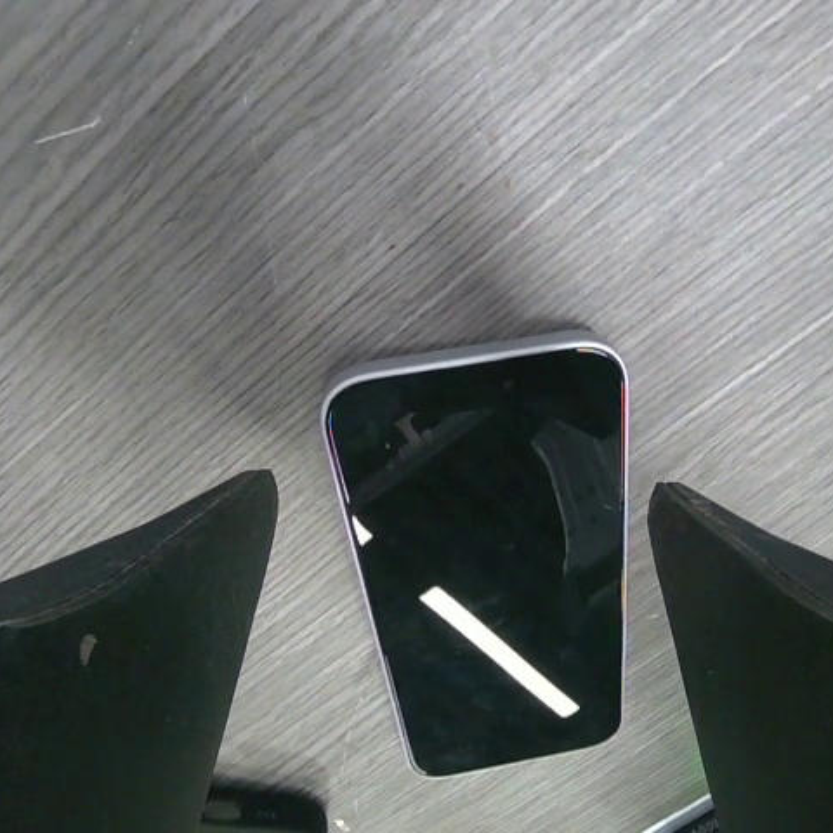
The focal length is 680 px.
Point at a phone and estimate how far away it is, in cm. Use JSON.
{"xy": [478, 459], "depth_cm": 16.5}
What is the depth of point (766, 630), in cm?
9.2
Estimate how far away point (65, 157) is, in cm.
12.7
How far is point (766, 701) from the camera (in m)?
0.092
